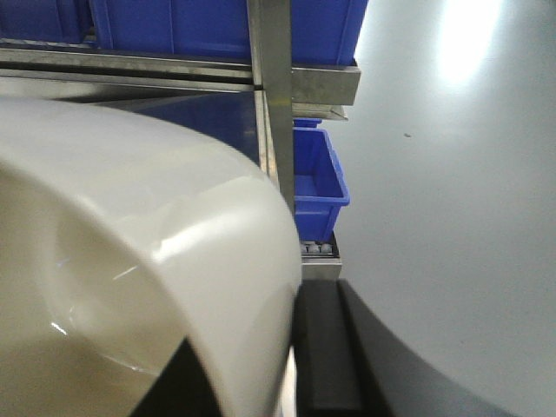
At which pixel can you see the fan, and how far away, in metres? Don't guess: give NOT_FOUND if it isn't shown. NOT_FOUND
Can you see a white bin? Yes.
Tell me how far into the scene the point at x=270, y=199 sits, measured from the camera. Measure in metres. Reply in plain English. Estimated at 0.11 metres.
